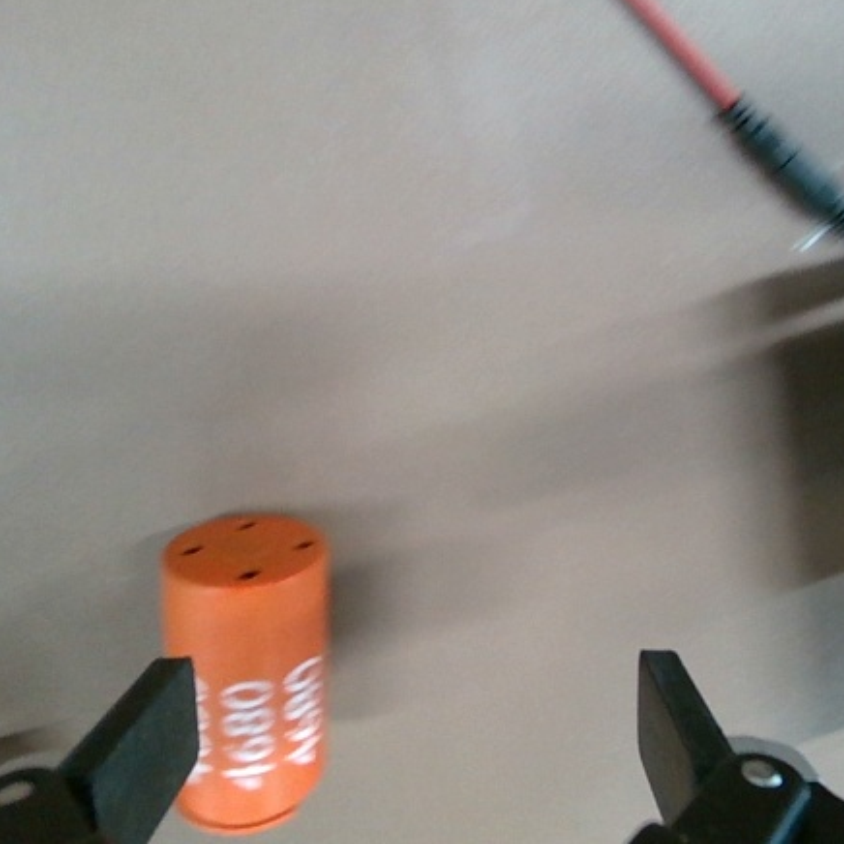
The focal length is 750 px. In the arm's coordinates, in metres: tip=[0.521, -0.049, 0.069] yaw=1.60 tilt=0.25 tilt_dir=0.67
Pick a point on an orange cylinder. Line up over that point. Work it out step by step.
Orange cylinder: pixel (244, 577)
Spot straight below the gripper: (398, 513)
Offset right in the image ≈ -0.044 m
Offset up in the image ≈ -0.001 m
Image right, in the arm's axes = (cos(yaw), sin(yaw)) = (cos(1.60), sin(1.60)) = (-0.029, 1.000)
Image up, in the arm's axes = (-sin(yaw), cos(yaw)) = (-1.000, -0.029)
Move = offset right * image right + offset up * image up = -0.044 * (-0.029, 1.000) + (-0.001) * (-1.000, -0.029) = (0.002, -0.044) m
New position = tip + move = (0.521, -0.049) + (0.002, -0.044) = (0.523, -0.093) m
Length of the move = sqrt(0.002^2 + (-0.044)^2) = 0.044 m
Lined up before the move (within 0.02 m)? 0.044 >= 0.02, so no
